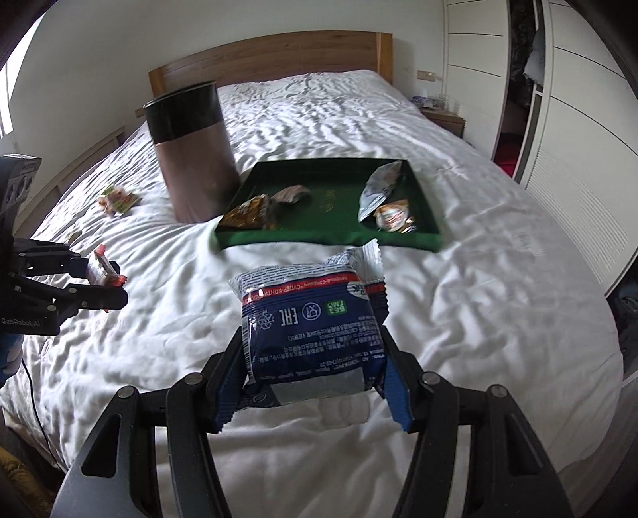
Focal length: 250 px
Operator: nearer the camera? point (141, 205) or point (273, 385)
Answer in a sentence.
Robot: In the comparison between point (141, 205) and point (273, 385), the closer to the camera is point (273, 385).
Operator: Depth comparison between point (278, 173) and point (400, 210): which is farther? Answer in a sentence.
Robot: Between point (278, 173) and point (400, 210), the one lying at greater depth is point (278, 173).
Operator: what is distance between point (278, 173) and point (273, 385)
(in centimeters) Answer in a sentence.
Robot: From point (278, 173) to point (273, 385) it is 44cm.
Operator: Relative to the camera, is point (156, 184) nearer than point (286, 369)? True or false?
Robot: False
